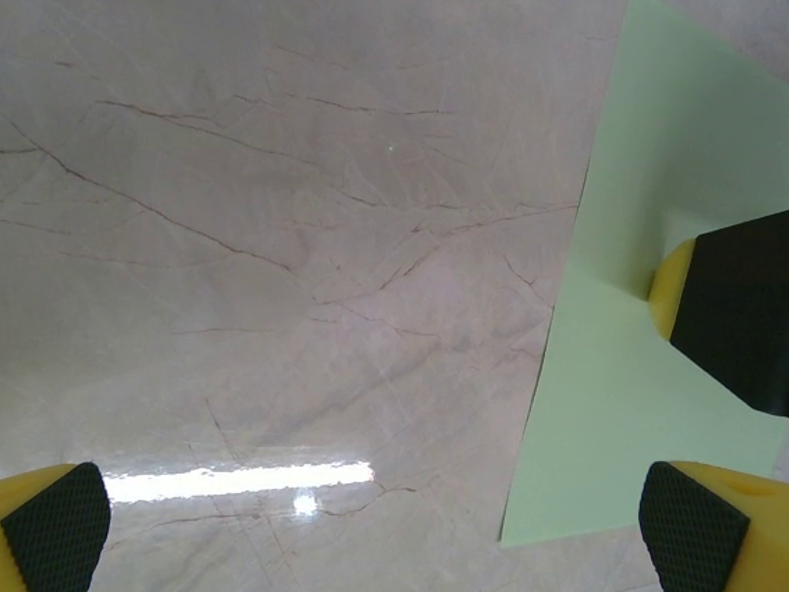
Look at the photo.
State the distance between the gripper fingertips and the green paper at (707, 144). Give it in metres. 0.199 m
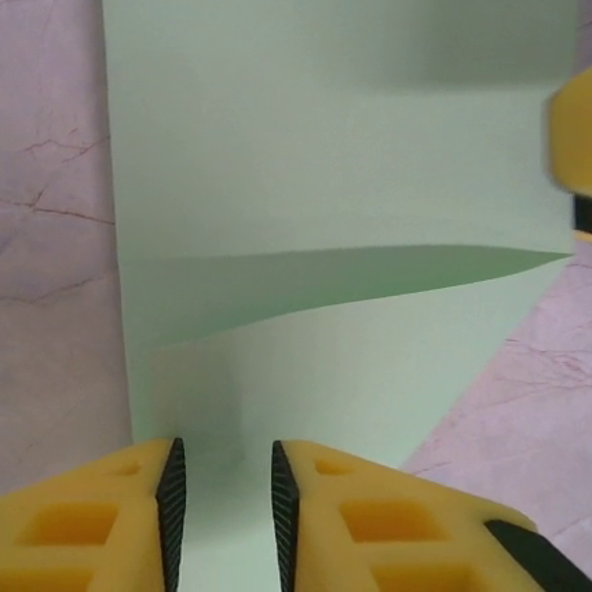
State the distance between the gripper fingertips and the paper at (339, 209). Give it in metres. 0.062 m
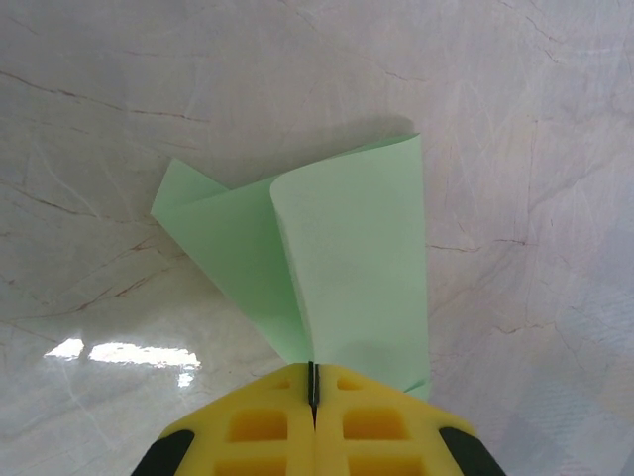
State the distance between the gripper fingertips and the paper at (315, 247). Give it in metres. 0.042 m
